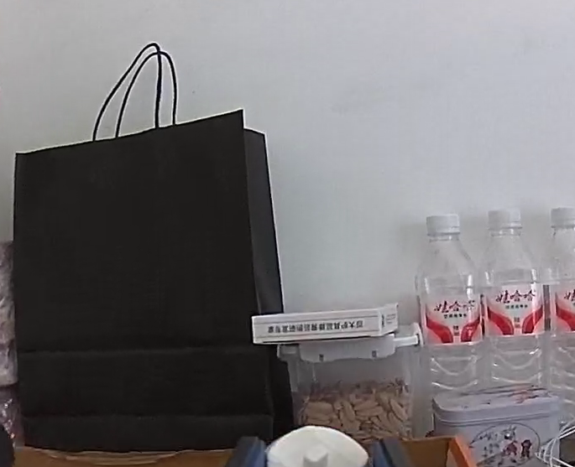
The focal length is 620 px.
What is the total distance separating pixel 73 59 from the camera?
27.56 inches

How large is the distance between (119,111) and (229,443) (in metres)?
0.38

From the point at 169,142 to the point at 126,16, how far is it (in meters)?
0.23

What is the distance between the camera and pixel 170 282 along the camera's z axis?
547 mm

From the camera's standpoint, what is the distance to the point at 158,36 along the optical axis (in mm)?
685

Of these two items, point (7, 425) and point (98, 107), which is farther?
point (98, 107)

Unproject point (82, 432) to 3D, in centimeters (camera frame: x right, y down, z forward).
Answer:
(-19.7, 18.5, 55.2)

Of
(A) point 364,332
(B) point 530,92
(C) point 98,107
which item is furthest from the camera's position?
(C) point 98,107

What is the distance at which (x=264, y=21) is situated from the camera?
666mm

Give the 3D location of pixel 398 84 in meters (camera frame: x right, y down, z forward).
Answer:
(0.114, -0.159, 0.639)

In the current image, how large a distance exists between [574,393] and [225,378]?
0.33 meters

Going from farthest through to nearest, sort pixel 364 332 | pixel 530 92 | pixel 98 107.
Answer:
pixel 98 107 → pixel 530 92 → pixel 364 332

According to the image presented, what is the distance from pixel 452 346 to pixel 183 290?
251 millimetres

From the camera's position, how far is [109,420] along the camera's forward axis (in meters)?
0.55

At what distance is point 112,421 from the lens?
54.7 centimetres

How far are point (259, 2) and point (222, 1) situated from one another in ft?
0.14

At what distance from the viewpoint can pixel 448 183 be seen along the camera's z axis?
0.62 meters

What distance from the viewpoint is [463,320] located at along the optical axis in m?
0.56

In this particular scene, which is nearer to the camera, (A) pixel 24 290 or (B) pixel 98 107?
(A) pixel 24 290

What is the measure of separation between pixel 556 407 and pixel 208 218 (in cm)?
33.9

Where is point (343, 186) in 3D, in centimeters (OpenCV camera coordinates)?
(5.7, -4.9, 64.1)

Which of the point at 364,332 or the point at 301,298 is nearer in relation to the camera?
the point at 364,332

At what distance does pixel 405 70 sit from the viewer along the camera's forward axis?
63.8 centimetres
